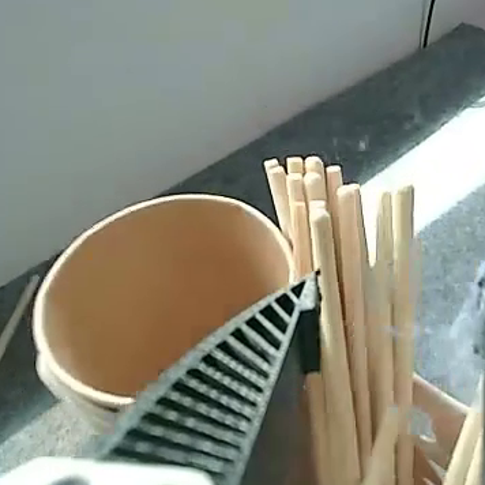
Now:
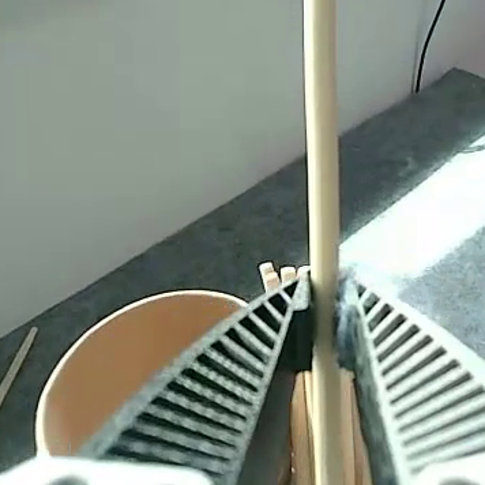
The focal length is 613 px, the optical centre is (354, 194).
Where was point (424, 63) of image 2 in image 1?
[432, 17]
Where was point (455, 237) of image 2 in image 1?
[464, 192]
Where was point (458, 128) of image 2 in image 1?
[467, 83]
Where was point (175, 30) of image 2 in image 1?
out of view
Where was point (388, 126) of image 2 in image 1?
[395, 80]
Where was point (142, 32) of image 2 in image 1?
out of view
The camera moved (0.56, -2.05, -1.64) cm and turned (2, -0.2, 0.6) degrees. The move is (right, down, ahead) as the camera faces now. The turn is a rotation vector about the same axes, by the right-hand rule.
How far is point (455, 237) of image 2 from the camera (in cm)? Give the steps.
Same point in image 1: (464, 192)
Lens distortion: small
With the camera's turn undone = (464, 192) rotated by (-2, 0.2, -0.6) degrees = (466, 212)
Shift in y = 212 - 237 = -25 px
Pixels from centre = 212 - 194 = 18 px
Depth = (focal length * move down - pixels from centre * move ahead) / shift = (613 * (-2.05) - 18 * (-1.64)) / (-25) = (-1256.65 - (-29.52)) / (-25) = -1227.13 / (-25) = 49.1 cm
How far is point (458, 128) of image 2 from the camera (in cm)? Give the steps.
Same point in image 1: (467, 83)
Lens distortion: small
With the camera's turn undone = (467, 83) rotated by (-2, 0.2, -0.6) degrees = (468, 104)
Shift in y = 104 - 128 = -24 px
Pixels from centre = 104 - 194 = -90 px
Depth = (focal length * move down - pixels from centre * move ahead) / shift = (613 * (-2.05) - (-90) * (-1.64)) / (-24) = (-1256.65 - 147.6) / (-24) = -1404.25 / (-24) = 58.5 cm
